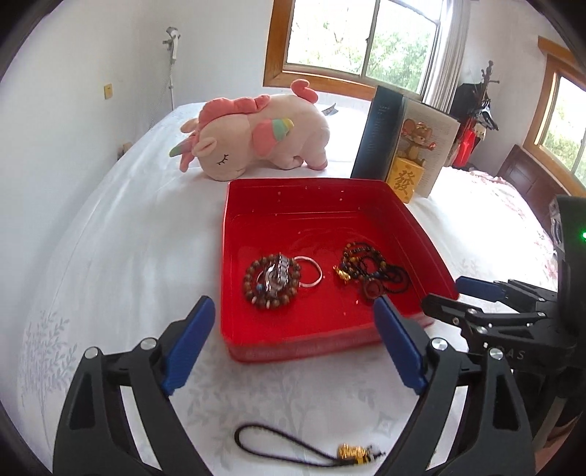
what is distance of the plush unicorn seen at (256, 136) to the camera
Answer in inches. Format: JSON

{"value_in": 13.8}

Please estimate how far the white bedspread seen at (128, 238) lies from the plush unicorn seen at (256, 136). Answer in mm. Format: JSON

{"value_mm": 273}

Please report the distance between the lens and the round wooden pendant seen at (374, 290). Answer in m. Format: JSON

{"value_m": 0.270}

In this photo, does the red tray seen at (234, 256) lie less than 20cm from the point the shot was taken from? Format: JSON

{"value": false}

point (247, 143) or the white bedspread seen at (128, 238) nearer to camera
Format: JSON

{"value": "white bedspread seen at (128, 238)"}

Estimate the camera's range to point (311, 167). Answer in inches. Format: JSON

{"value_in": 18.7}

